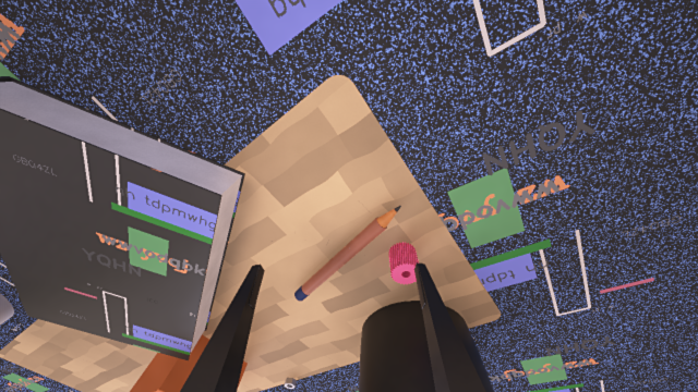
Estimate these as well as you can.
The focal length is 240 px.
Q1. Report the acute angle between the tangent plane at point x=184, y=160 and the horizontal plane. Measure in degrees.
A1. roughly 90 deg

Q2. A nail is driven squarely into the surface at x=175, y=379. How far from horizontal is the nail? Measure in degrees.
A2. roughly 0 deg

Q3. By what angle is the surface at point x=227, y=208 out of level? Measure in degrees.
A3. roughly 90 deg

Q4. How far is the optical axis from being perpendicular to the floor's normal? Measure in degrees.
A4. roughly 60 deg

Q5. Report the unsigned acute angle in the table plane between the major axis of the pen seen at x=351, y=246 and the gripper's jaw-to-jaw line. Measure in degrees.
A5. roughly 49 deg

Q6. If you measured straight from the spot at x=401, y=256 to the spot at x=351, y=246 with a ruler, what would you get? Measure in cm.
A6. roughly 3.7 centimetres

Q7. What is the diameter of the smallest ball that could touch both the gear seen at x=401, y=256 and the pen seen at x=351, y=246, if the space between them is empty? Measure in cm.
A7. roughly 1.9 centimetres

